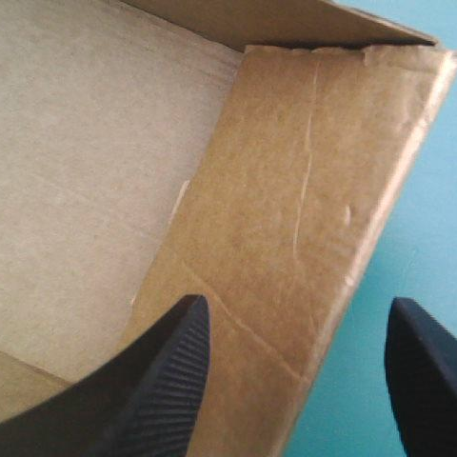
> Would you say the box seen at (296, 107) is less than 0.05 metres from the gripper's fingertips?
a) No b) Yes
a)
